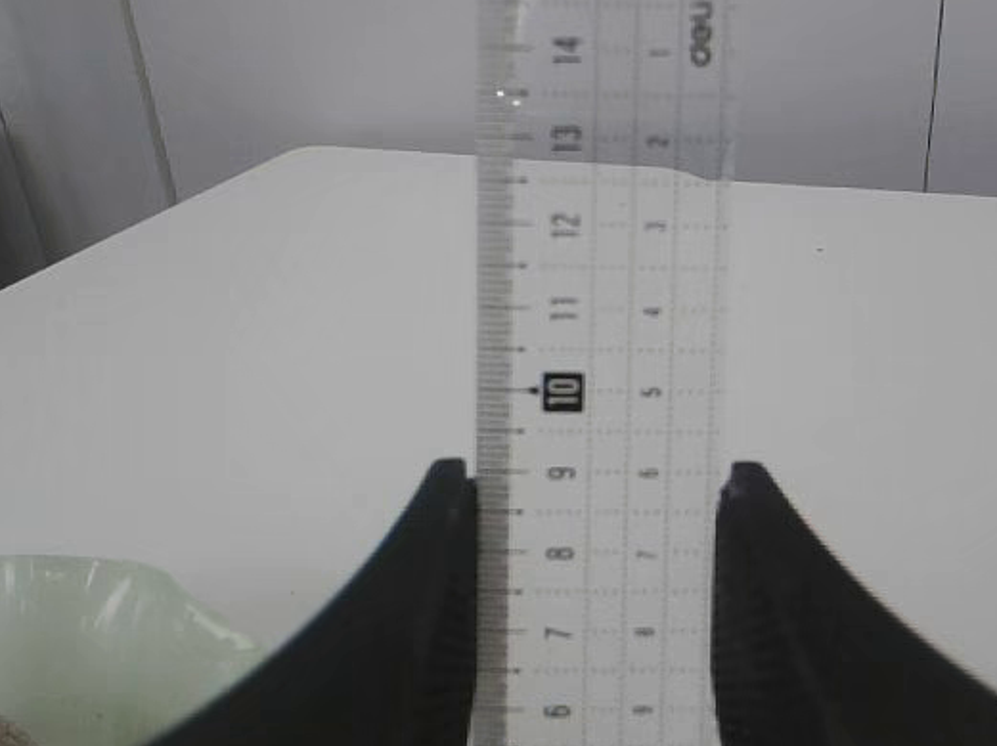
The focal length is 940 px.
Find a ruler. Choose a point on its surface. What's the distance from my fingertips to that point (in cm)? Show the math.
Where the fingertips would meet: at (591, 484), depth ≈ 12.1 cm
Ruler: at (601, 247), depth ≈ 10.7 cm
Ahead = object depth - fingertip depth = 10.7 - 12.1 = -1.4 cm
Right of the fingertips ≈ 0.1 cm
Down from the fingertips ≈ -3.0 cm
Distance = sqrt(ahead^2 + right^2 + down^2) = sqrt((-1.4)^2 + 0.1^2 + (-3.0)^2) = 3.3 cm
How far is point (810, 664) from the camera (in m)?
0.074
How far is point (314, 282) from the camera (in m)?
0.678
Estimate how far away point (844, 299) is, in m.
0.594
